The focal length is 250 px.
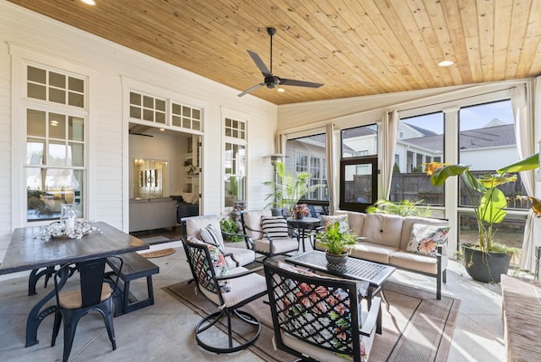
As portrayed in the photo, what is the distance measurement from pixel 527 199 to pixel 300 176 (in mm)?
4183

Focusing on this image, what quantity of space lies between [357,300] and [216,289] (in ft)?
4.34

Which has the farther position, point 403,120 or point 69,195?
point 403,120

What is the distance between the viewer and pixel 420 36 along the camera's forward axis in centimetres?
333

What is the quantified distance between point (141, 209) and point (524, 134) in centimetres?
775

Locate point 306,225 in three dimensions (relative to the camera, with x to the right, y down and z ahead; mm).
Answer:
(668, 832, 4688)

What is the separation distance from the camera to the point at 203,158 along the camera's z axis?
5.88 metres

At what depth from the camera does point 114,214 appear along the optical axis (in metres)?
4.49

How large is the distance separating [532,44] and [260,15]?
3458 millimetres

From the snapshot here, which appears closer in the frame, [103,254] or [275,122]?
[103,254]

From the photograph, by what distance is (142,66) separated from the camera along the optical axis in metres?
4.82

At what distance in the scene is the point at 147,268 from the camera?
2.90m

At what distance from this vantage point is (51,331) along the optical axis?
7.86 ft

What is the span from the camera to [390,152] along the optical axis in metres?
5.51

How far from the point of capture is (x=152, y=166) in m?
8.99

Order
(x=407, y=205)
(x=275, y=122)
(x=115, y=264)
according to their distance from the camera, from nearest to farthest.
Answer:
(x=115, y=264) < (x=407, y=205) < (x=275, y=122)

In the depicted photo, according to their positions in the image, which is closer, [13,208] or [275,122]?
[13,208]

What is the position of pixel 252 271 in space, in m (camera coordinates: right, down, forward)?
(-0.17, 0.85, 2.35)

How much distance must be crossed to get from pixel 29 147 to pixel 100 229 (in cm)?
194

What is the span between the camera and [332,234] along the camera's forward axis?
281 cm

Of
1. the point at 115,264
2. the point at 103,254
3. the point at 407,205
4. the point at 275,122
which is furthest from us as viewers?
the point at 275,122

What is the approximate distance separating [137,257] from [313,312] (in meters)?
2.74

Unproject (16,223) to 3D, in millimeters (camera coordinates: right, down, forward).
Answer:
(-3705, 626, 3559)
